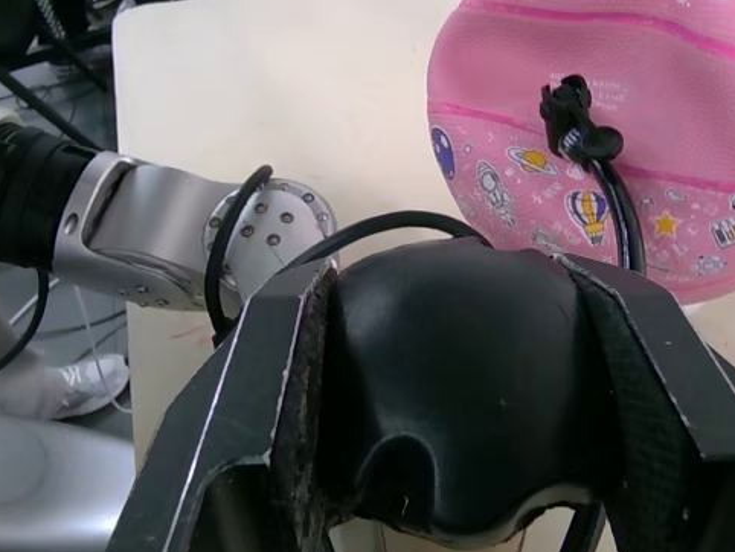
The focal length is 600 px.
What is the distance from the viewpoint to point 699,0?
0.198 metres

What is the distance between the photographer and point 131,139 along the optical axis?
0.509 meters

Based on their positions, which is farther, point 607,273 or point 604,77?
point 604,77

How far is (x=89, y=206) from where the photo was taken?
25.9cm

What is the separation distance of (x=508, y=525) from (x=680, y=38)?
19.6 cm

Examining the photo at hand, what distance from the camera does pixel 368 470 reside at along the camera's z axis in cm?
6.9

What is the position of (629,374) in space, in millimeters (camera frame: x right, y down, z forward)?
(30, 11, 68)

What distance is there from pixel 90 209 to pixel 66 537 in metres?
0.260

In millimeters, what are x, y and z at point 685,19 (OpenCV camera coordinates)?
(111, -90, 198)

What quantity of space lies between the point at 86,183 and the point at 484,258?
0.230 metres

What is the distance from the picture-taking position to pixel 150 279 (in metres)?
0.274

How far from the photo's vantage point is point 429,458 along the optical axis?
0.220 ft

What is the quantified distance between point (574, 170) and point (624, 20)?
5.8 cm

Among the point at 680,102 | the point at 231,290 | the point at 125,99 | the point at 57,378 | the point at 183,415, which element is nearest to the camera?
the point at 183,415

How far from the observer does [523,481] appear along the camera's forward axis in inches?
2.64

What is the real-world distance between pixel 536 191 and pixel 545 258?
16.9 cm

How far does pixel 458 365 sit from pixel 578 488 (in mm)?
20

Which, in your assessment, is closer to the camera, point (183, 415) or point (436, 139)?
point (183, 415)

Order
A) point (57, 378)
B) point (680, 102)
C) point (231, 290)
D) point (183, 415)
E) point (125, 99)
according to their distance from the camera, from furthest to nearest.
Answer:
point (57, 378) > point (125, 99) > point (231, 290) > point (680, 102) > point (183, 415)

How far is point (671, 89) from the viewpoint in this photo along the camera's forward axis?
0.202 meters

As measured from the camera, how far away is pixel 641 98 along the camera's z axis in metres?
0.206

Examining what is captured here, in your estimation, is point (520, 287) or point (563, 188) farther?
point (563, 188)

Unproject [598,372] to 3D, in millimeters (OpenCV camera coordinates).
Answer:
(29, 12, 74)
